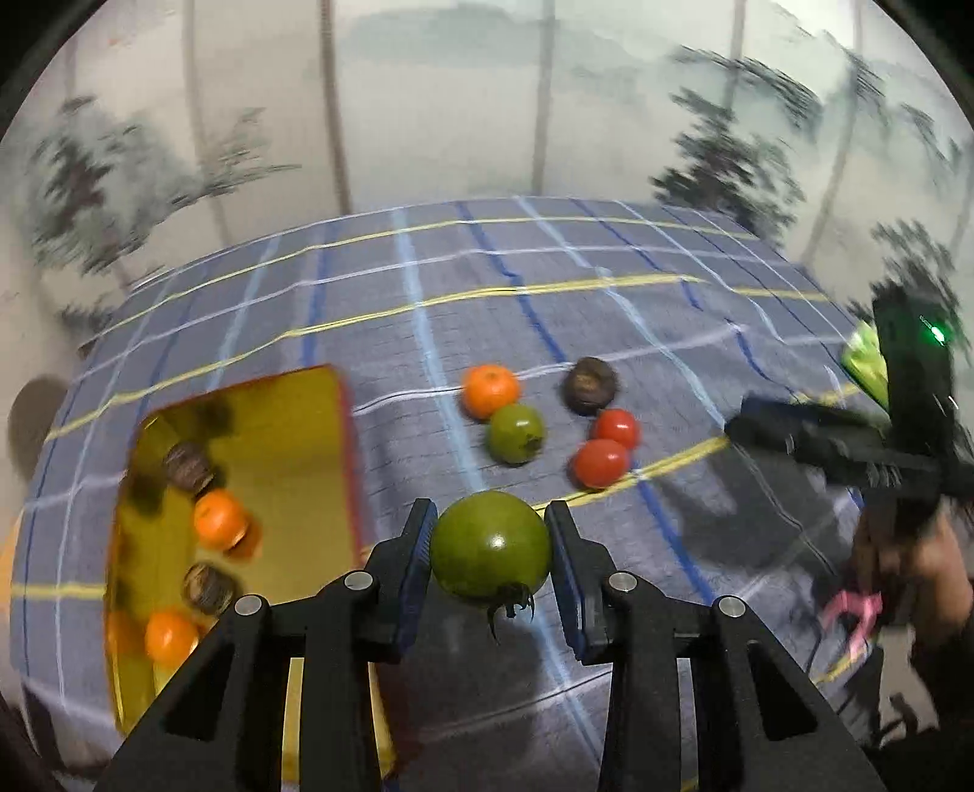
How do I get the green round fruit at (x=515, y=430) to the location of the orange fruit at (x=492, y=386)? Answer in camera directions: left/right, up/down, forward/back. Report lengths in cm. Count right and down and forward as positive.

[-1.4, -2.7, 2.4]

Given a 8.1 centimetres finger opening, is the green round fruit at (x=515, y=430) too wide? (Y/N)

N

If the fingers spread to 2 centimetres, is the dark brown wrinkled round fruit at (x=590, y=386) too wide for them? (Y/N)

Y

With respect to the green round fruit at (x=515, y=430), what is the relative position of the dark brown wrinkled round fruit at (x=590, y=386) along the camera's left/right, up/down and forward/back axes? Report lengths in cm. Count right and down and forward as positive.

[5.6, -2.9, 3.8]

